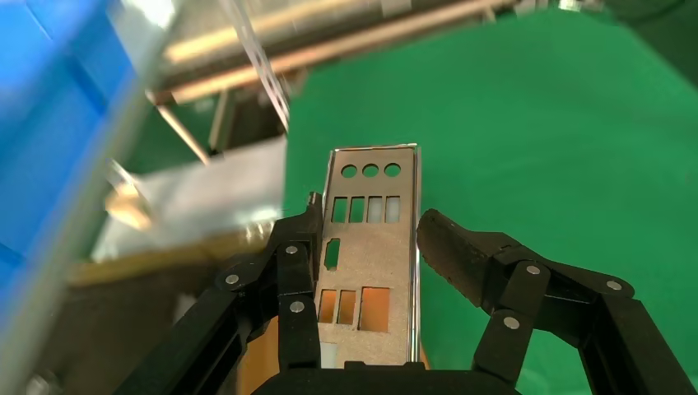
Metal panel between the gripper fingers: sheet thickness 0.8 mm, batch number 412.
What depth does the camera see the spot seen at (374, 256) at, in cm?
Approximately 17.1 cm.

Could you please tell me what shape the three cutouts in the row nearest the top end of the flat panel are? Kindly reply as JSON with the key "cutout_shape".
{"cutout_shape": "round"}

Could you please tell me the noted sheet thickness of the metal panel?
The noted sheet thickness of the metal panel is 0.8 mm.

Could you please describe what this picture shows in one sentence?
A black two-fingered gripper is positioned around a flat metal panel with round and rectangular cutouts, with a green surface beneath and a blurry, cluttered area to the left.

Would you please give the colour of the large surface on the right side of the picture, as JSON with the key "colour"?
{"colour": "green"}

